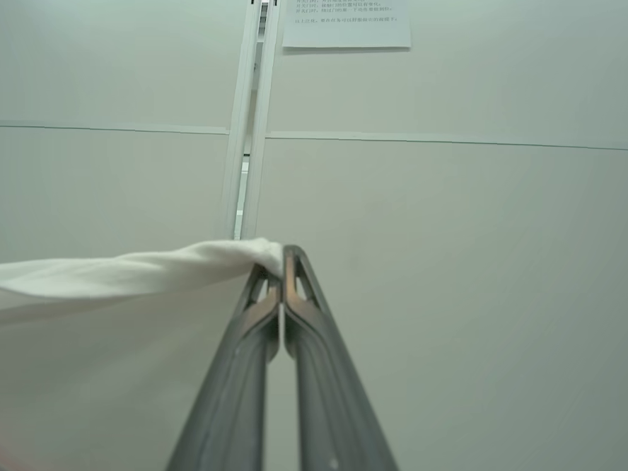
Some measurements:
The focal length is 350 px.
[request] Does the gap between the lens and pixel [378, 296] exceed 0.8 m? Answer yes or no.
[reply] no
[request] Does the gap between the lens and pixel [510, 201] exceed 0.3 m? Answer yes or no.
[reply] yes
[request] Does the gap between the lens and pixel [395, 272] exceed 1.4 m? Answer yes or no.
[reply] no
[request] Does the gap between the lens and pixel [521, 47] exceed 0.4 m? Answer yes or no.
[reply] yes
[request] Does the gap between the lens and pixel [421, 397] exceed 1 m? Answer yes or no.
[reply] no
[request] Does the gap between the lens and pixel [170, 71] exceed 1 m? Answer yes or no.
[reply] no
